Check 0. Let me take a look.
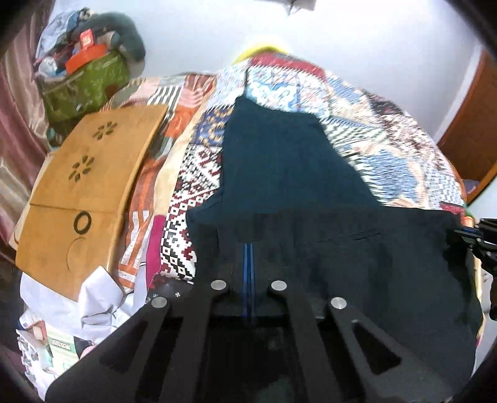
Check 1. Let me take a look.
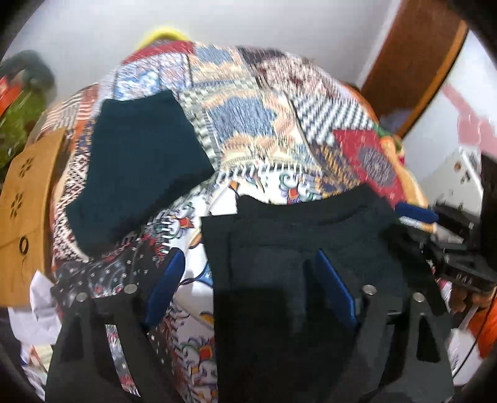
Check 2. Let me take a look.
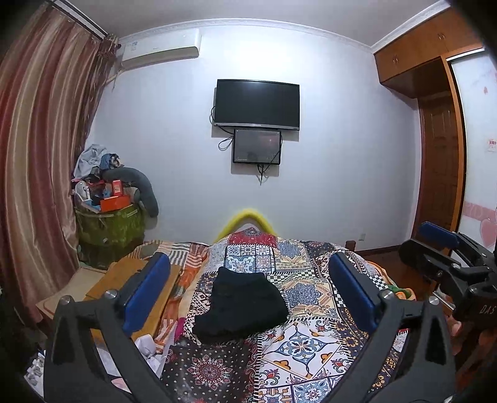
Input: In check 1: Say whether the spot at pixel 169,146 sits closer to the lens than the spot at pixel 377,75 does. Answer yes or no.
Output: yes
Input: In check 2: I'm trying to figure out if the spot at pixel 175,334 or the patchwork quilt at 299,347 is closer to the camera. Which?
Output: the patchwork quilt at 299,347
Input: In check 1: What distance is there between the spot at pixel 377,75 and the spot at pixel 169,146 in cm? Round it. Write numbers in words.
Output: two hundred thirty-nine centimetres
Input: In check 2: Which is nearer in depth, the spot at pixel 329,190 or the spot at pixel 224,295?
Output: the spot at pixel 224,295
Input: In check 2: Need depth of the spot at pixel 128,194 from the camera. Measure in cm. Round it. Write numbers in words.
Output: one hundred thirty-six centimetres
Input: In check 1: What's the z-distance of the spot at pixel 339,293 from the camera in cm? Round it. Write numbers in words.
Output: seven centimetres
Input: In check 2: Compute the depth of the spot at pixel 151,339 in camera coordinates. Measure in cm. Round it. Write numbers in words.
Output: thirty-eight centimetres
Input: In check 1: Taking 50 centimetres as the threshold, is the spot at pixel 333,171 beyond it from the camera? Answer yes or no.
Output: no
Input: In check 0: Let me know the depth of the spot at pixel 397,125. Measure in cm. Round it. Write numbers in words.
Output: forty centimetres
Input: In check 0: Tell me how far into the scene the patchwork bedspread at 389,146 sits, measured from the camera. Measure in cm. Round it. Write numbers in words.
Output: thirty-one centimetres
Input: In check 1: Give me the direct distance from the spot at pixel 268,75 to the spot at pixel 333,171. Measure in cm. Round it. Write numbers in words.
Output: thirty-four centimetres
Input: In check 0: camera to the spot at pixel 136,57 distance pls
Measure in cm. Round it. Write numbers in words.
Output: eighty-four centimetres
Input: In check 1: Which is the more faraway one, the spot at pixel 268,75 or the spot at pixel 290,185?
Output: the spot at pixel 268,75
